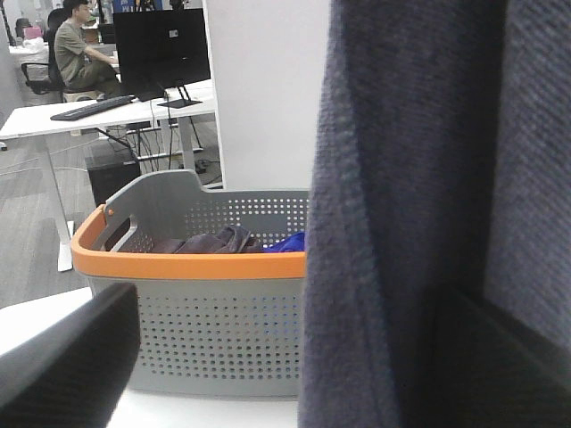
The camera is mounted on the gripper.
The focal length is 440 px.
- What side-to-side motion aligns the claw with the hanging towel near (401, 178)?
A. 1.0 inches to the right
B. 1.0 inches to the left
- A. 1.0 inches to the right
